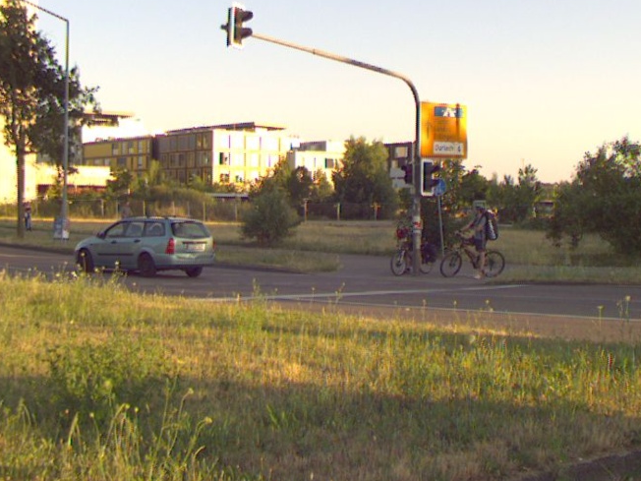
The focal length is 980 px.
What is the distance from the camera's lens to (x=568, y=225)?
33845 millimetres

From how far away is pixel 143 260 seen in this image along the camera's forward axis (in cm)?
2401

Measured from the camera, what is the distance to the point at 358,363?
8.12 m

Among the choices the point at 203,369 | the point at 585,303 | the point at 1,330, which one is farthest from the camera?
the point at 585,303

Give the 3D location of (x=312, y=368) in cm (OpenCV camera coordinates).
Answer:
(-7, 101, 809)

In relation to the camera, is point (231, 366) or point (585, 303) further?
point (585, 303)

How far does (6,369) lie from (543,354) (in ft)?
15.0

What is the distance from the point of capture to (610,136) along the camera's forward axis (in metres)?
32.5

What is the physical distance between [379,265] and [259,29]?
30.4ft

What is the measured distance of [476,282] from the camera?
77.5ft

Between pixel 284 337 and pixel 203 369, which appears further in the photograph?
pixel 284 337

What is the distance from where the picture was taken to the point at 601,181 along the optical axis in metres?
33.2

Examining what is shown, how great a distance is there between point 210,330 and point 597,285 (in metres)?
14.1

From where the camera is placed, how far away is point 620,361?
819 cm

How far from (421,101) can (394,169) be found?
2.37m

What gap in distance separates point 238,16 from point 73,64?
25011mm

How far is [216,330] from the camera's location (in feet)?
33.9

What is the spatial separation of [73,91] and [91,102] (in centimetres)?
184

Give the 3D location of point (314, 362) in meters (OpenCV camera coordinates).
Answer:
(-0.07, 1.02, 8.53)

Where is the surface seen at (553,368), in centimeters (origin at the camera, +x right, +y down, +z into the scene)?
(194, 103, 834)

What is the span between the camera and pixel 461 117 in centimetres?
2745

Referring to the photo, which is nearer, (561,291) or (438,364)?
(438,364)

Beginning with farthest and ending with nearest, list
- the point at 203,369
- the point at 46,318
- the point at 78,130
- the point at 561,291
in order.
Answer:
1. the point at 78,130
2. the point at 561,291
3. the point at 46,318
4. the point at 203,369
